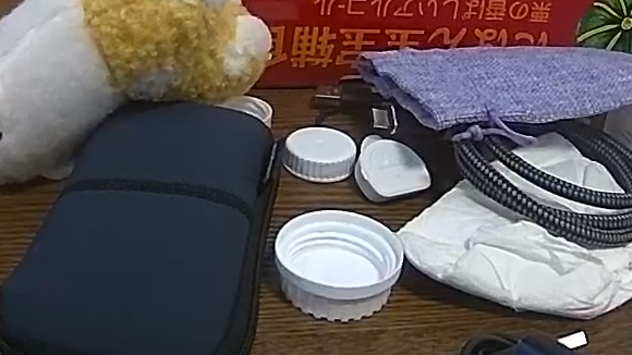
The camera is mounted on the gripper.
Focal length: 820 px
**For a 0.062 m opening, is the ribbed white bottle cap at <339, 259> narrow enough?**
Yes

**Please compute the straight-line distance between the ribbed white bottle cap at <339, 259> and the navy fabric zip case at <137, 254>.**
Approx. 0.064 m

